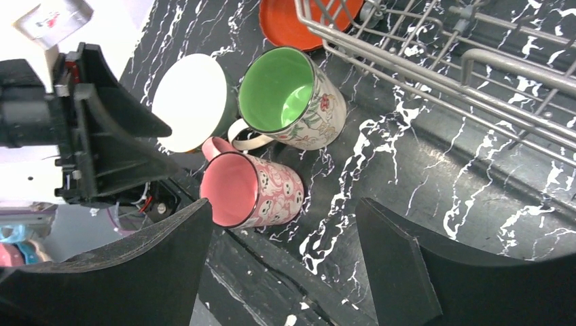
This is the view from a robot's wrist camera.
Input: Seen in the photo, is the dish rack located at (x=378, y=58) positioned left or right of the pink mug located at (x=250, y=187)?
Output: Right
Input: Vertically in the image, from the pink mug located at (x=250, y=187) to the dish rack located at (x=378, y=58): up or down?
Output: Up
